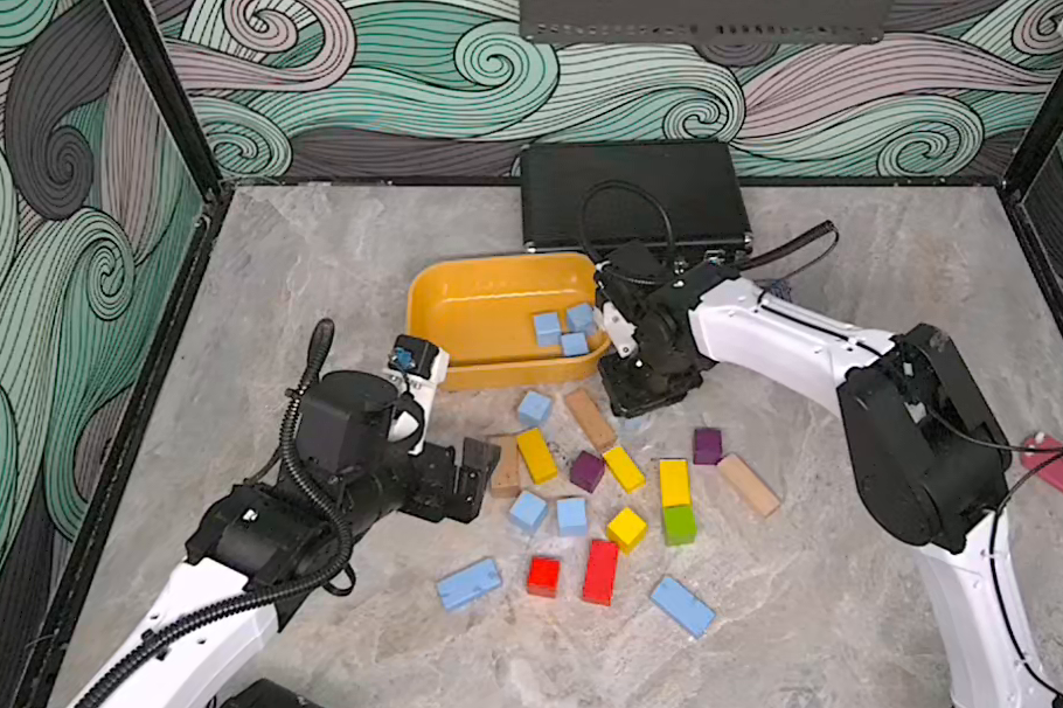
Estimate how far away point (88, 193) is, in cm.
98.1
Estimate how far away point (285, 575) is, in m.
0.530
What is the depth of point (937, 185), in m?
1.249
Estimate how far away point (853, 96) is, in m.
1.178
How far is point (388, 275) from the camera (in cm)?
112.8
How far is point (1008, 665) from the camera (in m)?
0.619
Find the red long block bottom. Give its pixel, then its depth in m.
(602, 566), 0.879 m
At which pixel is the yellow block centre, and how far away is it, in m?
(619, 460), 0.950 m
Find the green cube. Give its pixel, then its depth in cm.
(680, 525), 90.3 cm
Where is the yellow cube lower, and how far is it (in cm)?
(629, 529), 88.4 cm
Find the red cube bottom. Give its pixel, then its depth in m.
(542, 573), 0.847 m
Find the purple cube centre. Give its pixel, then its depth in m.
(585, 473), 0.929 m
